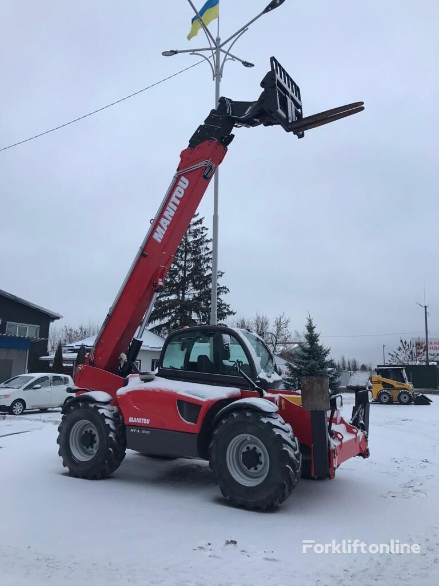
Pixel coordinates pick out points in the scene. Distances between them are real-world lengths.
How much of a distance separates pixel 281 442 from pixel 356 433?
75.0 inches

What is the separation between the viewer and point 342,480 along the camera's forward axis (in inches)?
289

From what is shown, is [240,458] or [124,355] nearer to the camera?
[240,458]

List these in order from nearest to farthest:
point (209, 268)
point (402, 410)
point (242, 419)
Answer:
point (242, 419) < point (402, 410) < point (209, 268)

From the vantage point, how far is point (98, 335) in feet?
28.0

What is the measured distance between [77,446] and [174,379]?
6.21ft

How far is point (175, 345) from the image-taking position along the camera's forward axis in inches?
299

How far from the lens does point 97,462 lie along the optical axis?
7121 mm

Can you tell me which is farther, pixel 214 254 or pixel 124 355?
pixel 214 254

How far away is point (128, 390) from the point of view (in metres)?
7.20

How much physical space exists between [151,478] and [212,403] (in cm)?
196

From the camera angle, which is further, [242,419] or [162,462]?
[162,462]

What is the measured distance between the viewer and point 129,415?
711 centimetres

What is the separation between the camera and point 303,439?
6.38 metres

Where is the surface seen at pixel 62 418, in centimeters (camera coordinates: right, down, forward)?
(-252, 201, 771)

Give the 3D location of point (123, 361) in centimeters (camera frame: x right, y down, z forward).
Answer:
(-163, 117, 812)

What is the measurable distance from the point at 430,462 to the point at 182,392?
526 centimetres

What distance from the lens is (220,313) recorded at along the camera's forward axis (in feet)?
111

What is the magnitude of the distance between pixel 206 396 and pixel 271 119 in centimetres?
459

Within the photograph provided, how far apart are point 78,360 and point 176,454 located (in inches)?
938

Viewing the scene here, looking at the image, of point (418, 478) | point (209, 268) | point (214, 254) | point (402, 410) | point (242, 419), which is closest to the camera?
point (242, 419)

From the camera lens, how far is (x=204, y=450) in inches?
261

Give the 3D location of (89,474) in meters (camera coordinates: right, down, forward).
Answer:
(-1.94, 2.71, 7.16)
